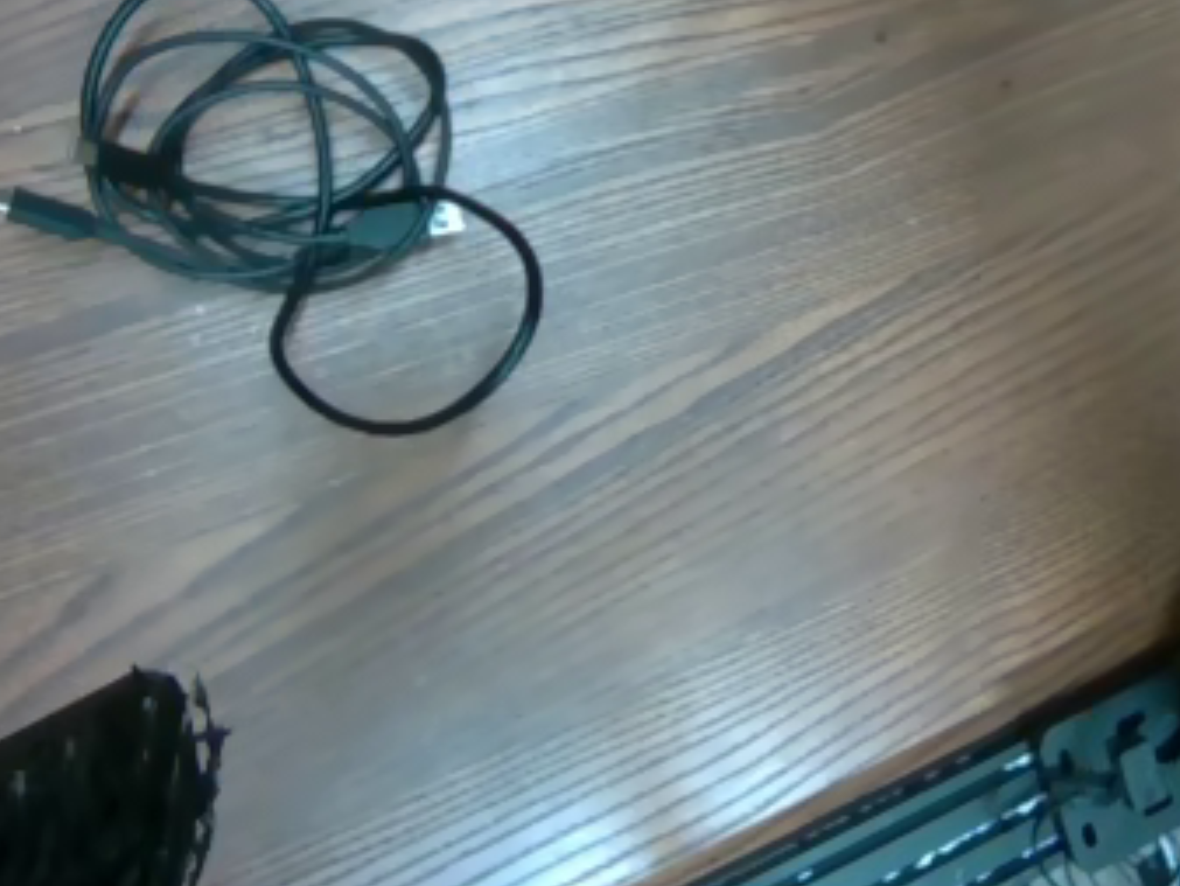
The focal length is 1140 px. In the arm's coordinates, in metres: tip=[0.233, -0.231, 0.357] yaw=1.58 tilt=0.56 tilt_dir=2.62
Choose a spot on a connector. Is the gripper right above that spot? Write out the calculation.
Connector: pixel (36, 211)
Going straight down, the gripper lands at: (472, 437)
Offset right in the image ≈ -0.150 m
Offset up in the image ≈ 0.081 m
Image right, in the arm's axes = (cos(yaw), sin(yaw)) = (cos(1.58), sin(1.58)) = (-0.009, 1.000)
Image up, in the arm's axes = (-sin(yaw), cos(yaw)) = (-1.000, -0.009)
Move = offset right * image right + offset up * image up = -0.150 * (-0.009, 1.000) + 0.081 * (-1.000, -0.009) = (-0.080, -0.151) m
Goal = tip + move = (0.233, -0.231) + (-0.080, -0.151) = (0.153, -0.382) m
Distance to move = sqrt((-0.080)^2 + (-0.151)^2) = 0.171 m
Lined up (within 0.02 m)? 0.171 >= 0.02, so no
